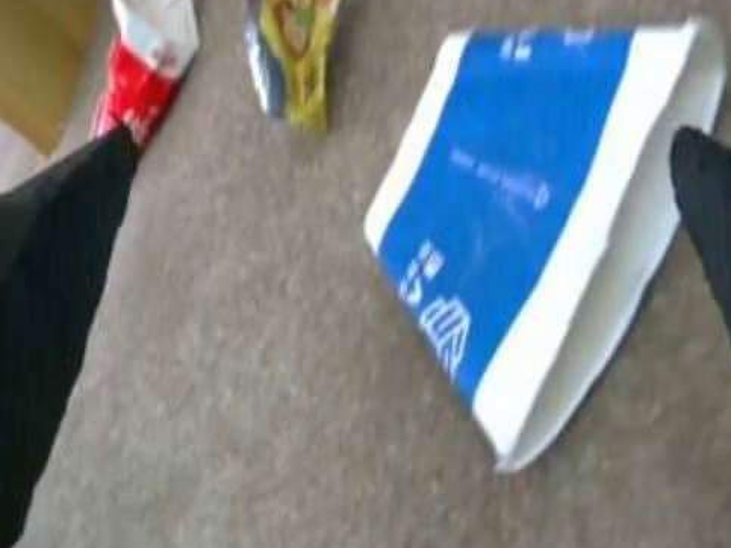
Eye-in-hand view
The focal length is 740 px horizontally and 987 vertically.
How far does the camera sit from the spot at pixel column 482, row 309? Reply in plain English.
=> The distance from the camera to the spot at pixel column 482, row 309 is 25.5 cm.
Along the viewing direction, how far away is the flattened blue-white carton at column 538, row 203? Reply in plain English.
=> The flattened blue-white carton at column 538, row 203 sits 25.3 cm from the camera.
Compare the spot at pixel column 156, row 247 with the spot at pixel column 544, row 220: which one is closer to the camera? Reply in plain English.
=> Depth-wise, of the spot at pixel column 156, row 247 and the spot at pixel column 544, row 220, the nearer is the spot at pixel column 544, row 220.
